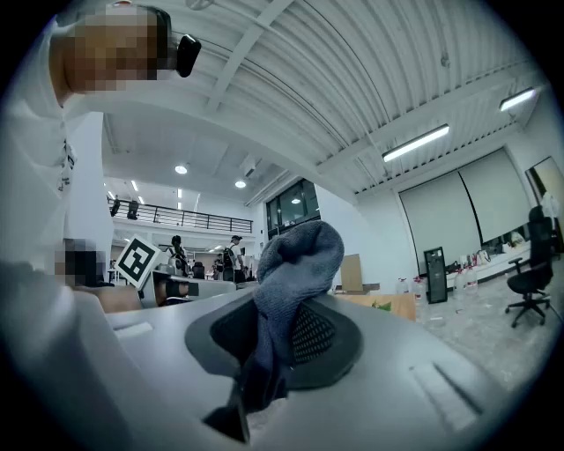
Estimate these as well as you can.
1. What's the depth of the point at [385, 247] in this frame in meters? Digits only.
2.94
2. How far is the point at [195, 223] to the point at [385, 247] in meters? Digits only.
8.31
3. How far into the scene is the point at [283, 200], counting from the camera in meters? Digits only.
7.31
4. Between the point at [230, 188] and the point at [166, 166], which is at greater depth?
point at [230, 188]
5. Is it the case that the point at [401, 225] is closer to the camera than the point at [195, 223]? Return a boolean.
True
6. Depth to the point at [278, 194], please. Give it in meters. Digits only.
7.52
